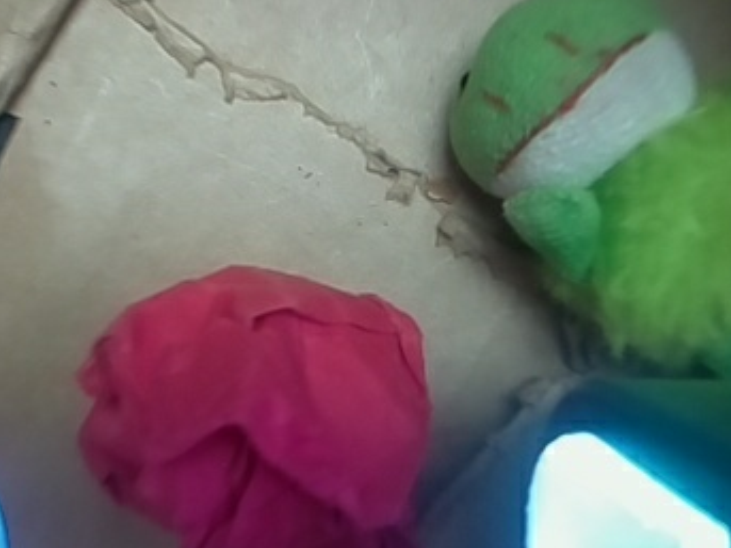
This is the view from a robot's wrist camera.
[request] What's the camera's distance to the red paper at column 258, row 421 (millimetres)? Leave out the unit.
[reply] 78
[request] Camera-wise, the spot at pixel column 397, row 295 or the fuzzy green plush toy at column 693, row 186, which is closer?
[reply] fuzzy green plush toy at column 693, row 186
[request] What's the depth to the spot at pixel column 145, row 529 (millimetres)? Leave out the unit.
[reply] 121
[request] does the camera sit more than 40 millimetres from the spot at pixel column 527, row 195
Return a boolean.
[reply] True
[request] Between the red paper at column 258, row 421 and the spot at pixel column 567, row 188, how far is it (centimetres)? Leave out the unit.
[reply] 5.2
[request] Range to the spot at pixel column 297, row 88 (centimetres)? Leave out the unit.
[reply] 12.1
